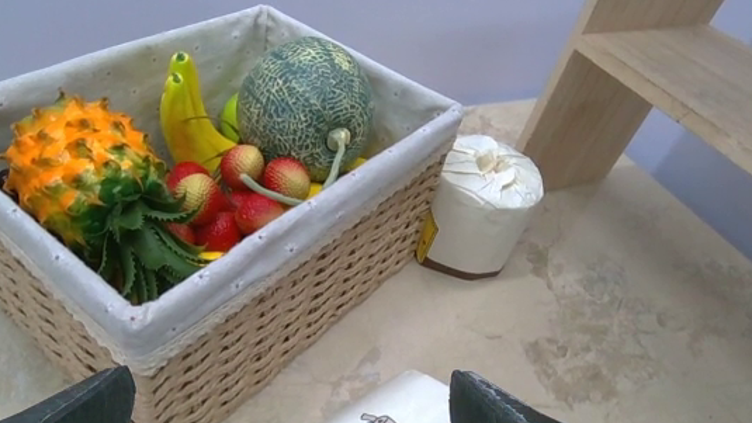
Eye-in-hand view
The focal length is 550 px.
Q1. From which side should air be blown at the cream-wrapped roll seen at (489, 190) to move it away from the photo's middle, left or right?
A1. left

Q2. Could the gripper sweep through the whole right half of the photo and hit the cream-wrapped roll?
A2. yes

